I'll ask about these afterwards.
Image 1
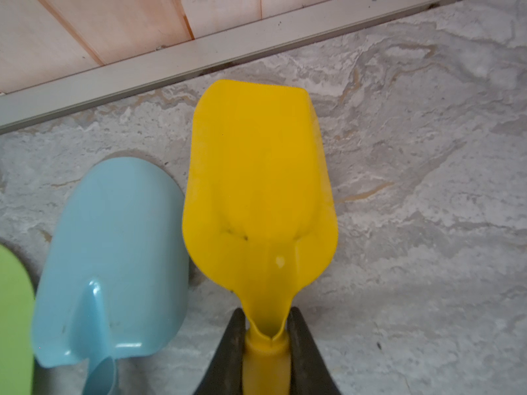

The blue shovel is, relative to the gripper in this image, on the left.
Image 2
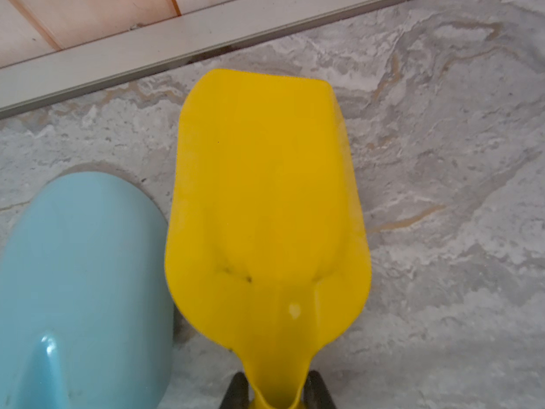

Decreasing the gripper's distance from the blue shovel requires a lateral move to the left.
